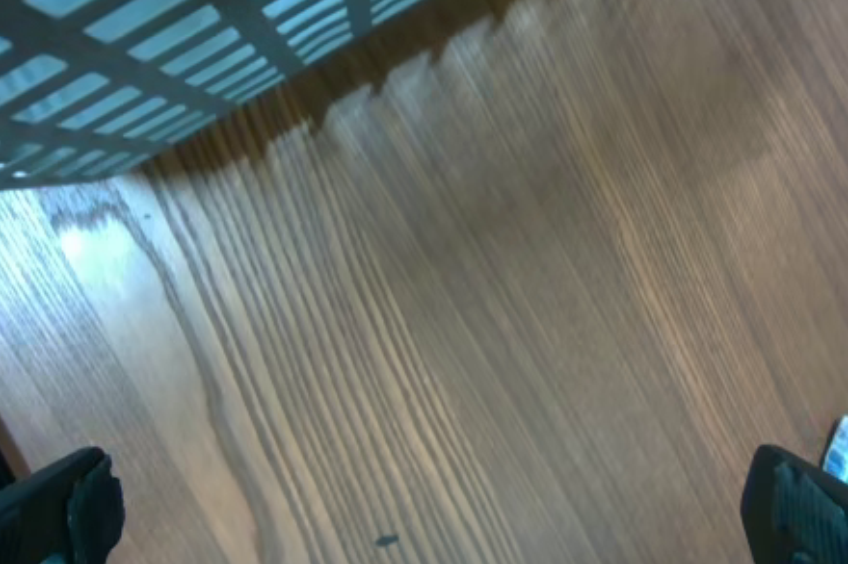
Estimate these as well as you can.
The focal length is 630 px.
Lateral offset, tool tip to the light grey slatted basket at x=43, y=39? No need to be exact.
9 cm to the left.
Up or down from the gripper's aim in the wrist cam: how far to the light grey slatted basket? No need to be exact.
6 cm up.
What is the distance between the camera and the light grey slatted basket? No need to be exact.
14 cm.
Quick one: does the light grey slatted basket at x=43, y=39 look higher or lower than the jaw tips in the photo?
Higher.
